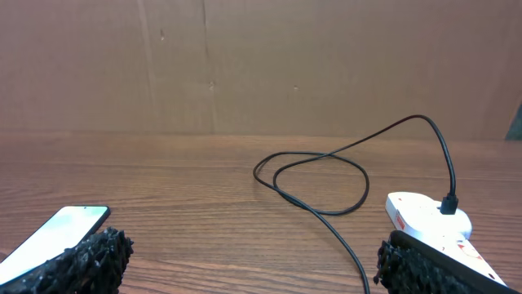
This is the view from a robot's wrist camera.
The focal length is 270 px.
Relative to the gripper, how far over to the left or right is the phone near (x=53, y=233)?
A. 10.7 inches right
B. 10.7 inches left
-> B
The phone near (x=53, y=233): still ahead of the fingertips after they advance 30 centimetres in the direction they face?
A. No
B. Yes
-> A
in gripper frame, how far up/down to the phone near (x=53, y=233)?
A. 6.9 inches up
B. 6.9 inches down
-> B
